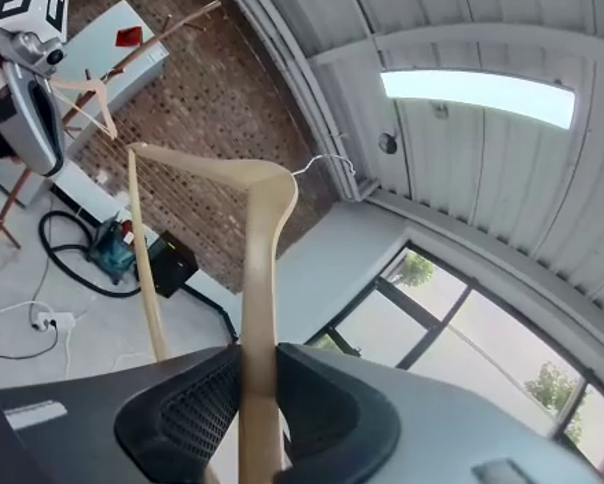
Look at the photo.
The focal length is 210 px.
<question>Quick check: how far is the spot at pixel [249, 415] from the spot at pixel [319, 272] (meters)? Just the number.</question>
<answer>2.61</answer>
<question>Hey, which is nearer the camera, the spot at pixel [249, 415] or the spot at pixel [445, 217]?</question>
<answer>spot at pixel [249, 415]</answer>
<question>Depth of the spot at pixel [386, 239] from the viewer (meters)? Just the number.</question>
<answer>2.55</answer>
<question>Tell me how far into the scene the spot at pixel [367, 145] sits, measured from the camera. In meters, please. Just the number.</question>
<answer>2.44</answer>
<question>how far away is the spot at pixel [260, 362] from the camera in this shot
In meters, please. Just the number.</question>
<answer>0.10</answer>
